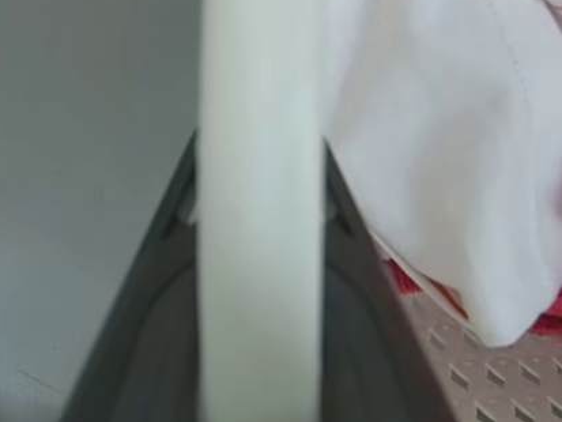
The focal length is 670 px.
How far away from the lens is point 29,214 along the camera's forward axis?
0.367m

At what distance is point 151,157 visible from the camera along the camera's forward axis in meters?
0.379

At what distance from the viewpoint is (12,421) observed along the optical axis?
1.262ft

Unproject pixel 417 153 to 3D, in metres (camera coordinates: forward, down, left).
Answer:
(0.155, -0.013, -0.031)

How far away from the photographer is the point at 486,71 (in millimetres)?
148

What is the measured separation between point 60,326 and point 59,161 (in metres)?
0.092

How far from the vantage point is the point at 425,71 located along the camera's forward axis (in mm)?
149

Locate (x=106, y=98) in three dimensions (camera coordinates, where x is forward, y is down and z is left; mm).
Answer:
(366, -63, 98)

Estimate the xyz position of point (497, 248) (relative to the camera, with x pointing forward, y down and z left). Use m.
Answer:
(0.155, 0.008, -0.048)

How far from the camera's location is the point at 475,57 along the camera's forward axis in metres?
0.148

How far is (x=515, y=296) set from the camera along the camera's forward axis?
0.159 metres

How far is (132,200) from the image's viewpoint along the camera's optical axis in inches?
14.96

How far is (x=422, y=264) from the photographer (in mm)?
158

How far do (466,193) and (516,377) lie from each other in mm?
78
